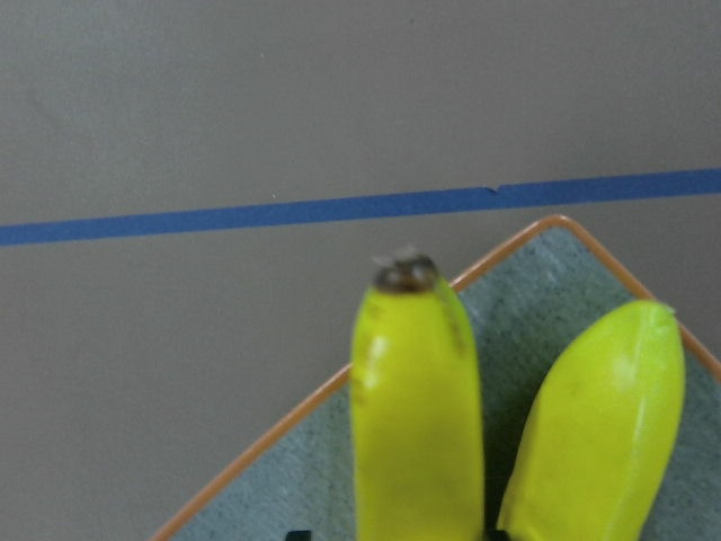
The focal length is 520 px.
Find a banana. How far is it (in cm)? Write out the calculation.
Location: (417, 425)
Edge pixels: (350, 401), (481, 396)
Size in the image = √((481 - 350)² + (401 - 396)²) = 131 px
Actual size ≈ 3.7 cm
Depth = focal length × actual size / size in the image = 520 × 3.7 / 131 = 14.7 cm
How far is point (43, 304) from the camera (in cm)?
26.1
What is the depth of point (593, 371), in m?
0.14
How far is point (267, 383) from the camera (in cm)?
23.6
